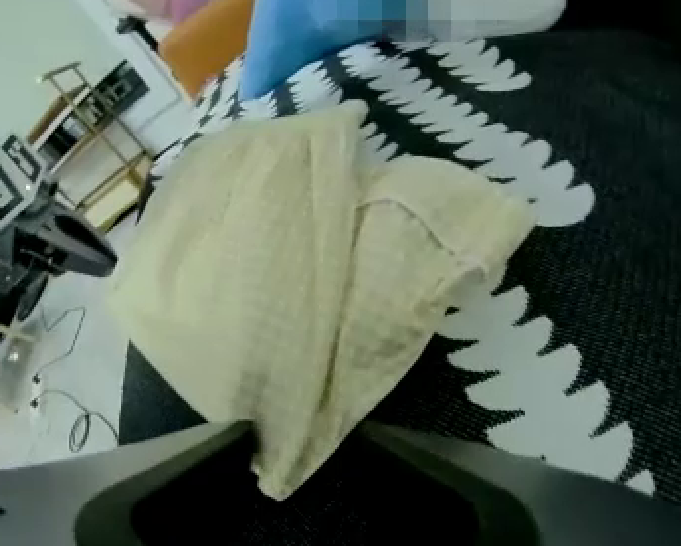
Q: Depth reading at the spot at pixel (523, 121)?
A: 16.4 cm
Q: quick check: the spot at pixel (52, 293) or the spot at pixel (561, 177) closer to cam?
A: the spot at pixel (561, 177)
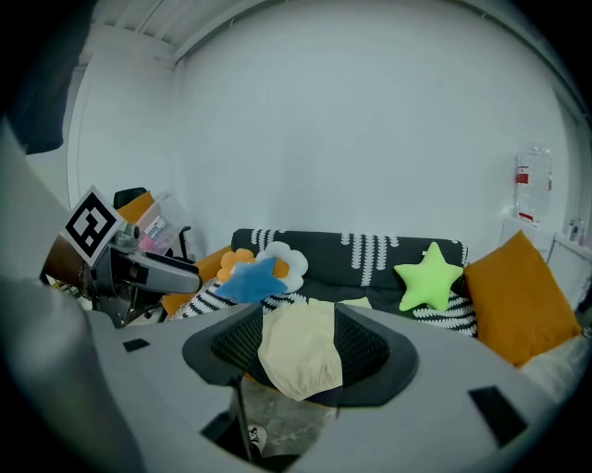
Q: Depth reading at the spot at pixel (350, 220)?
A: 73.1 cm
Q: quick check: the shorts at (301, 347) or the spot at pixel (318, 131) closer to cam?
A: the shorts at (301, 347)
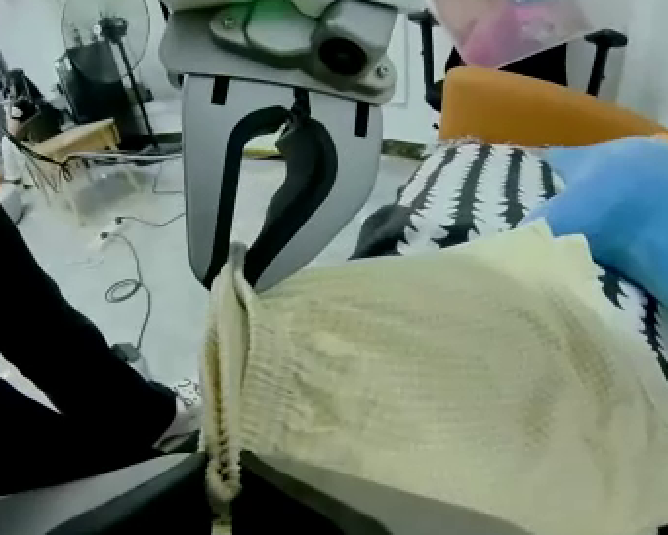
Q: Depth reading at the spot at pixel (219, 207)?
A: 13.3 cm
Q: quick check: the spot at pixel (63, 96) or the spot at pixel (381, 243) closer to cam?
A: the spot at pixel (381, 243)
